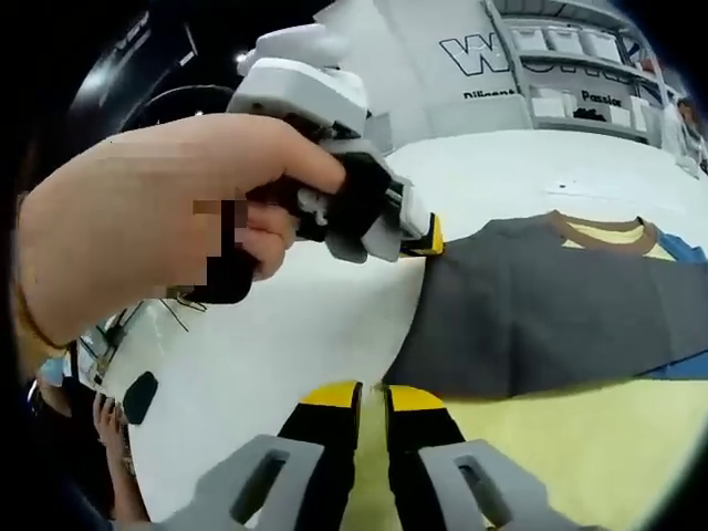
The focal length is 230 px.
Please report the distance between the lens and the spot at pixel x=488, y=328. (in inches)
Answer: Close to 4.8 inches.
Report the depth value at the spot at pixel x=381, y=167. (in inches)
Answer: Its depth is about 3.7 inches.
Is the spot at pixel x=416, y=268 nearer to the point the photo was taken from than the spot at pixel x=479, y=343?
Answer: No
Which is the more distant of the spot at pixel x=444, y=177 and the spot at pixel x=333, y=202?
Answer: The spot at pixel x=444, y=177 is further.
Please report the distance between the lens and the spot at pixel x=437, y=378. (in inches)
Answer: 4.3 inches from the camera.
